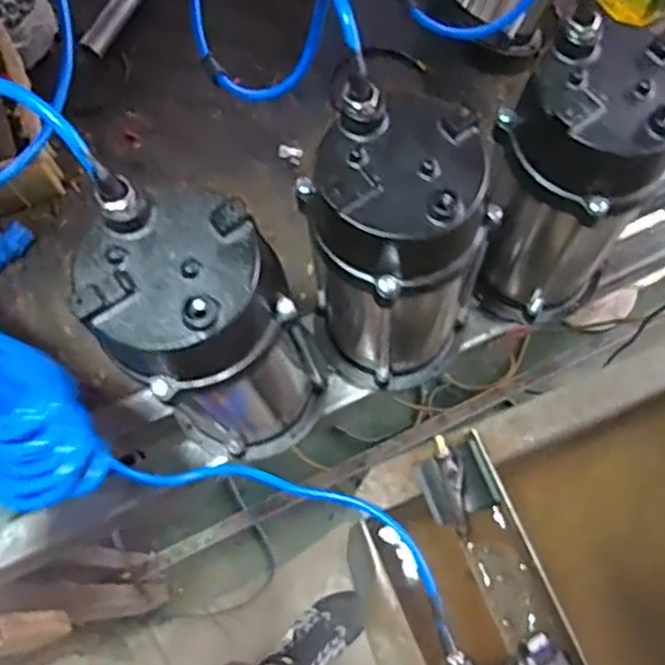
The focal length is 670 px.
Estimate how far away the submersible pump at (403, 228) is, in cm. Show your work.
Edge pixels: (376, 88), (376, 382)
Real size ≈ 23.2 cm
Apparent size = 382 - 88 = 294 px
Distance = focal length × real size / apparent size = 670 × 23.2 / 294 = 52.9 cm
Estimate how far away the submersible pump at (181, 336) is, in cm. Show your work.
Edge pixels: (105, 200), (300, 437)
Real size ≈ 23.3 cm
Apparent size = √((300 - 105)² + (437 - 200)²) = 307 px
Distance = focal length × real size / apparent size = 670 × 23.3 / 307 = 50.9 cm
